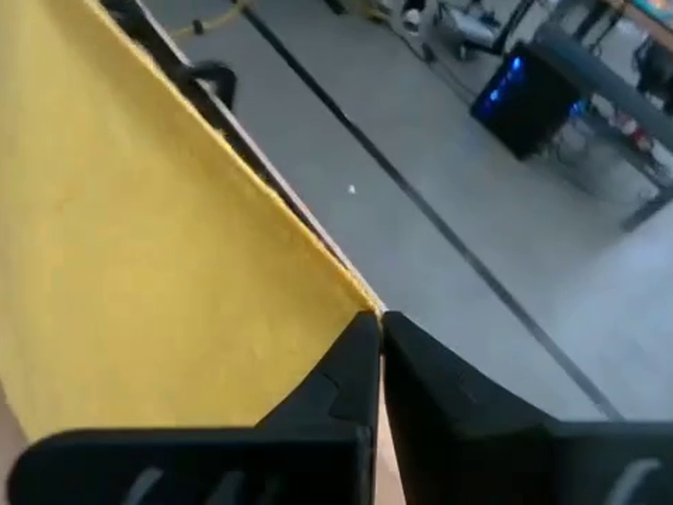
distance camera to the point at (575, 142) (feet) ... 10.5
line length the point at (403, 204) to the point at (295, 118) (feet) ... 2.1
est. distance the point at (642, 219) to the point at (575, 142) (feet) ... 2.3
the point at (354, 167) depth value (feet) ... 6.9
distance from camera to the point at (295, 118) (feet) ... 7.0
depth to the point at (403, 204) (feet) ... 6.8
viewer distance to the point at (642, 219) (feet) ... 9.7
